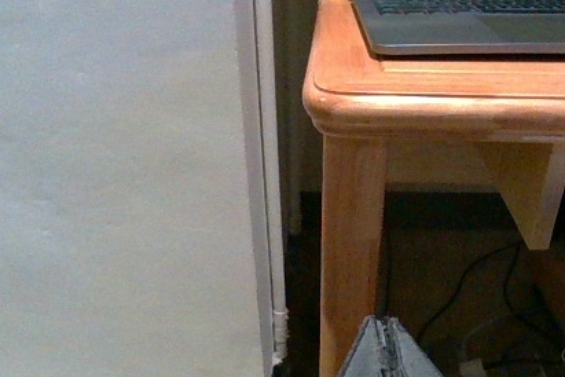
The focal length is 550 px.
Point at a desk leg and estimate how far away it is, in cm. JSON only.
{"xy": [355, 163], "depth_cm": 31.5}
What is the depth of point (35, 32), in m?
0.558
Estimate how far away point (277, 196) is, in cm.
75.7
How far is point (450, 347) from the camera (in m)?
1.164
